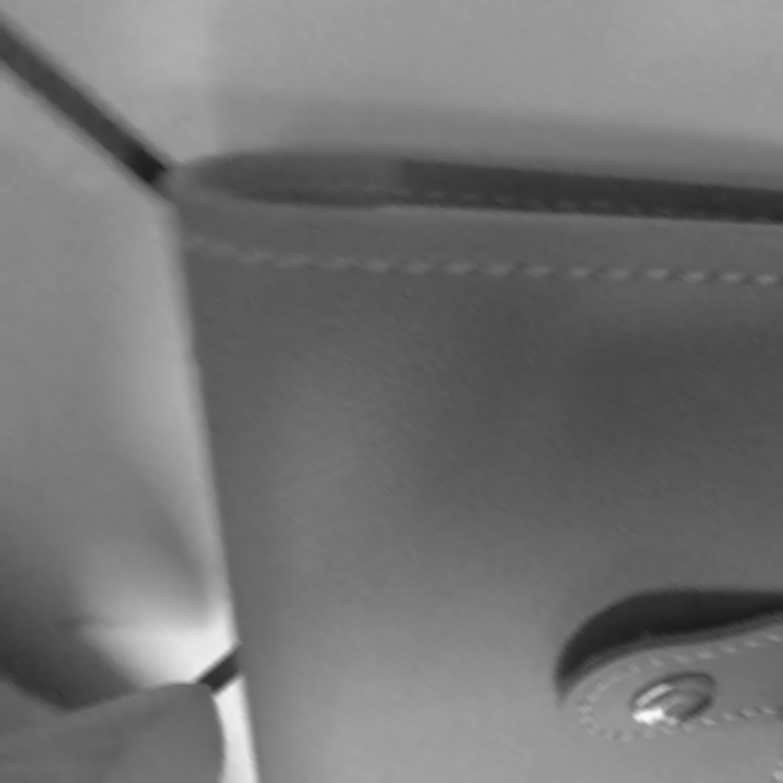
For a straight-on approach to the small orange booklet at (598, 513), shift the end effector 0.9cm right and 3.4cm up.
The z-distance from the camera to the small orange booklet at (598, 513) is 7.3cm.
